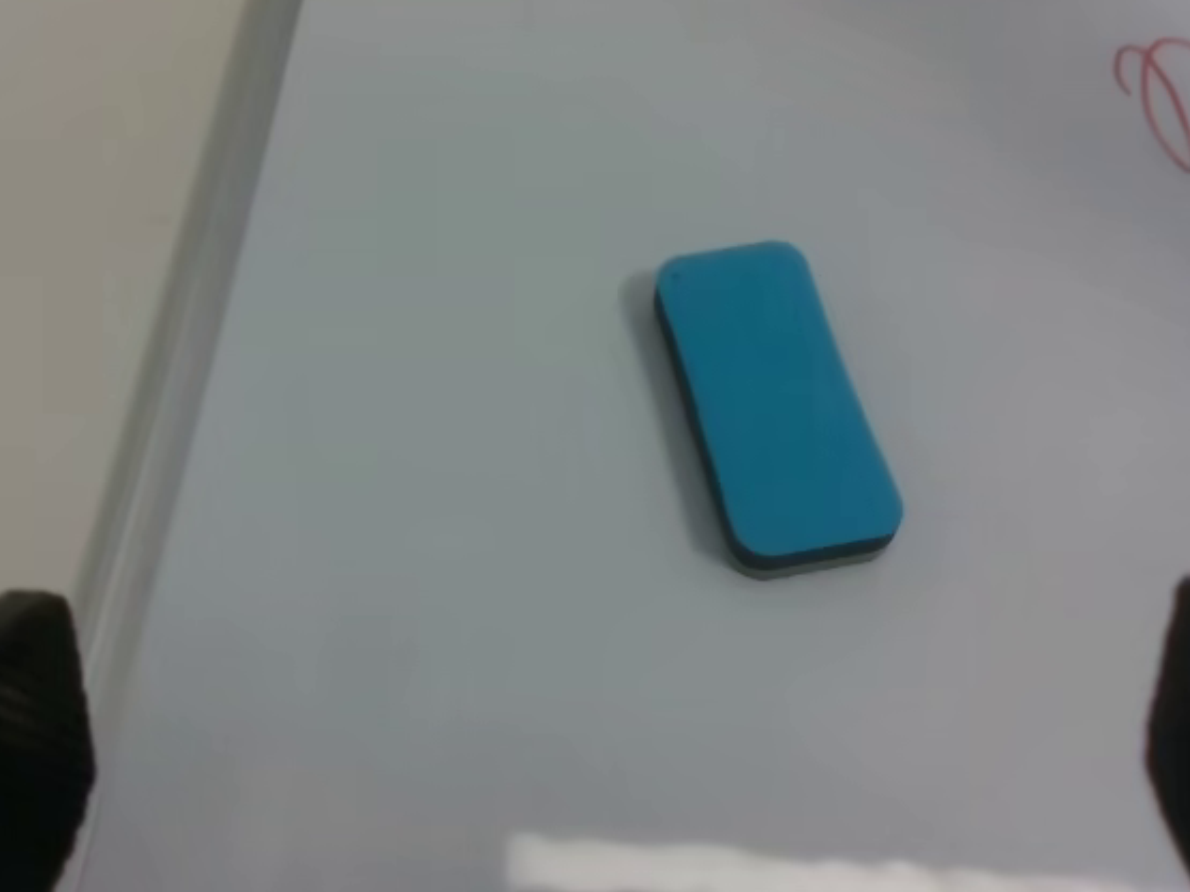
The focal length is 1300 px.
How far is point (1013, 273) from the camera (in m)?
0.437
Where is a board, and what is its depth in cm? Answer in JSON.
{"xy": [470, 185], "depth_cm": 46.1}
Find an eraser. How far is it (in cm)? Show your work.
Pixel: (777, 402)
Edges: (729, 247), (826, 565)
Span in pixels = √((826 − 729)² + (565 − 247)²) = 332 px
Physical span ≈ 10.8 cm
Depth = focal length × physical span / span in pixels = 1300 × 10.8 / 332 = 42.3 cm
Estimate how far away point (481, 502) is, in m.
0.401
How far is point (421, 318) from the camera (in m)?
0.435
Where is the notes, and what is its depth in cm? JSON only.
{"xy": [1163, 99], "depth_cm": 47.0}
